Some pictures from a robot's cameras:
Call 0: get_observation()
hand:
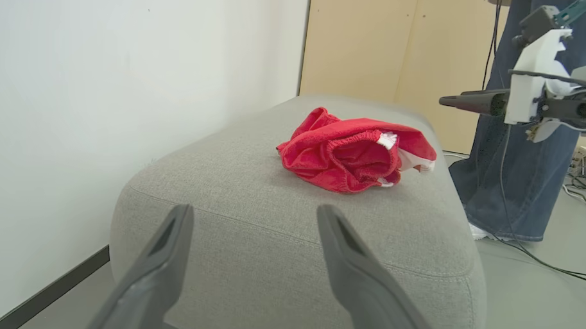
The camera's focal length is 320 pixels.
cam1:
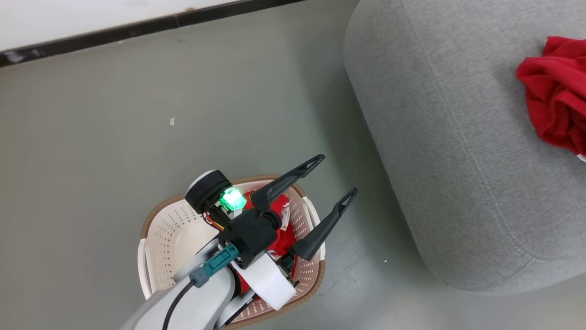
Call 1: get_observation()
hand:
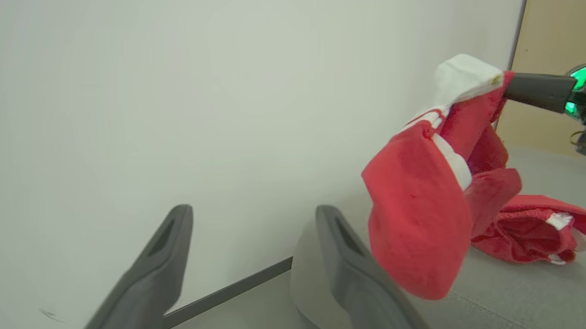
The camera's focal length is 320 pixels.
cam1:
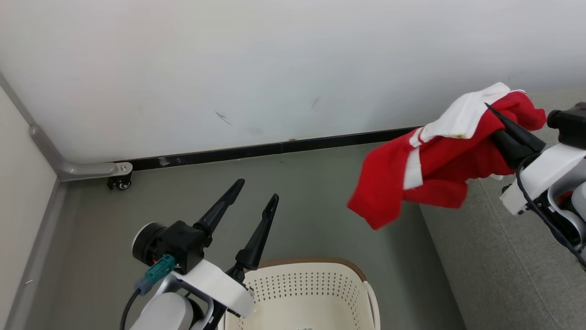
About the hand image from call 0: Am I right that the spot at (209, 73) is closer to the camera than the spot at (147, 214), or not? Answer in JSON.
{"result": false}
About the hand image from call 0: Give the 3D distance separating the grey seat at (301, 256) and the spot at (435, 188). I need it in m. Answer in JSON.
{"result_m": 0.252}
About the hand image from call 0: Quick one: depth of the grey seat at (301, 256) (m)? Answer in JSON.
{"result_m": 0.390}
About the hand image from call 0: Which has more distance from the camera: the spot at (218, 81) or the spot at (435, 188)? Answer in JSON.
{"result": "spot at (218, 81)"}
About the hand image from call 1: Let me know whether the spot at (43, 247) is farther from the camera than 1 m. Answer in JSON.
{"result": false}
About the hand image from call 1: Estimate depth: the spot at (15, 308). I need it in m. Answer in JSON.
{"result_m": 0.509}
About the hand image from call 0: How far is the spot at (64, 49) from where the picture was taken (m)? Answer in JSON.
{"result_m": 0.537}
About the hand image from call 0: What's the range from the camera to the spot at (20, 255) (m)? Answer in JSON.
{"result_m": 0.522}
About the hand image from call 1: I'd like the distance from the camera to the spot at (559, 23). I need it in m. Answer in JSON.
{"result_m": 1.492}
